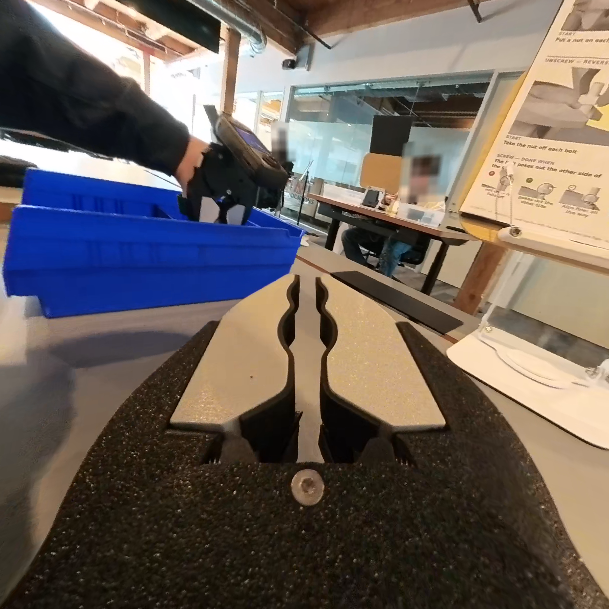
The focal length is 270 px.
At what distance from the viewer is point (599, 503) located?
20.2 centimetres

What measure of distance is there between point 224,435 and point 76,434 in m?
0.16

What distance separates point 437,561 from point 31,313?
0.34 metres

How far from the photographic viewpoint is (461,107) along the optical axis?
3551 mm

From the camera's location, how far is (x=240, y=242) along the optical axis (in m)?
0.32

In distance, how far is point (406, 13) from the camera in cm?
333.5

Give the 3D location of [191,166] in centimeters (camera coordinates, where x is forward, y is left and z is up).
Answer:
(33.7, 14.1, 17.2)

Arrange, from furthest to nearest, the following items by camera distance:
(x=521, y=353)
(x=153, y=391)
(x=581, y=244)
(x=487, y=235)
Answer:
1. (x=521, y=353)
2. (x=487, y=235)
3. (x=581, y=244)
4. (x=153, y=391)

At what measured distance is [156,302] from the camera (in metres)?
0.30

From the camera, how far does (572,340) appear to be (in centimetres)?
269.6

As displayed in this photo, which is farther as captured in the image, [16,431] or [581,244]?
[581,244]

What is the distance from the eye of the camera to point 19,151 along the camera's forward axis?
0.99 meters

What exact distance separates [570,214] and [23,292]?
54.9cm

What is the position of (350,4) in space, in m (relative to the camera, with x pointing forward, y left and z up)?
(3.807, -0.659, 4.310)

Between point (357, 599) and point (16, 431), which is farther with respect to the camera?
point (16, 431)

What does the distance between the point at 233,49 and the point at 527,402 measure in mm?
6010

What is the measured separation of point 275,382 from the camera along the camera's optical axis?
73 mm
